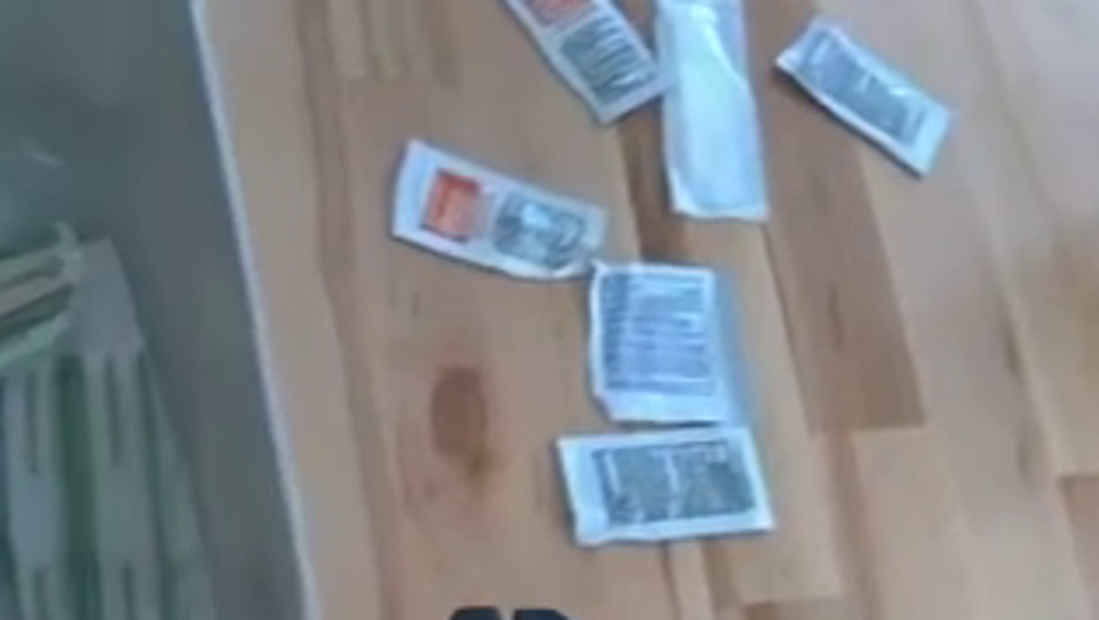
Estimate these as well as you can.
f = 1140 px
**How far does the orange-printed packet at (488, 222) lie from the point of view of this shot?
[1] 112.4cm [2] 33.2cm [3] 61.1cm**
2

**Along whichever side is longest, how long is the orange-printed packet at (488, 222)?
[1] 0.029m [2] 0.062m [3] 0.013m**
2

